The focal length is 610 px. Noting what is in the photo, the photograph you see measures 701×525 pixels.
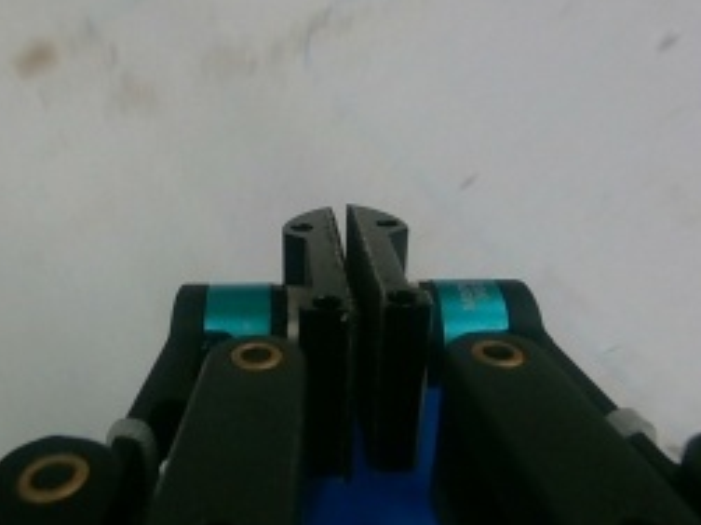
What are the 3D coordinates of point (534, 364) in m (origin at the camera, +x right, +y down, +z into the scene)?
(0.022, 0.012, 0.075)

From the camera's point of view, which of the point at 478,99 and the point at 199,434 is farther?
the point at 478,99

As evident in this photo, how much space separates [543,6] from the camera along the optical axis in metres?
0.24

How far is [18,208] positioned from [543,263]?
16.4cm

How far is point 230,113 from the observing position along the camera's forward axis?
20.6cm

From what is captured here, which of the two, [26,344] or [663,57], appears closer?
[26,344]

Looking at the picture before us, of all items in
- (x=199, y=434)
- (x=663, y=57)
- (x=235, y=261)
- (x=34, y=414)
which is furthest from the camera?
(x=663, y=57)

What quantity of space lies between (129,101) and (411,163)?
0.10m

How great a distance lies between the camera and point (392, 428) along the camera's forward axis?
0.09 meters

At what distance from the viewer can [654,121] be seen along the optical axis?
217 millimetres

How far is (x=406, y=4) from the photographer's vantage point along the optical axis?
9.33 inches

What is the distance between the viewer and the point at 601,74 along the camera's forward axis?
226mm

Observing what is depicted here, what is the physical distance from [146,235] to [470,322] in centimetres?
12.3

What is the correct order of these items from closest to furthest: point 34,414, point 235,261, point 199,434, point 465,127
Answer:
point 199,434 < point 34,414 < point 235,261 < point 465,127

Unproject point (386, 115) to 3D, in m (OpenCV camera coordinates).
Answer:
(0.012, -0.050, 0.211)

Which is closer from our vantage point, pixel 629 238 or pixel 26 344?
pixel 26 344

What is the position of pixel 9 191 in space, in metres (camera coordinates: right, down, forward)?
(-0.111, -0.023, 0.185)

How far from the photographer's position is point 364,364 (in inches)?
3.66

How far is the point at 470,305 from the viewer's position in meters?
0.09

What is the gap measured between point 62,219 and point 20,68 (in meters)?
0.07

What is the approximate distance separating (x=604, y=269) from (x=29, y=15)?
224mm

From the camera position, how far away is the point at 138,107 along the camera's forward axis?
205mm
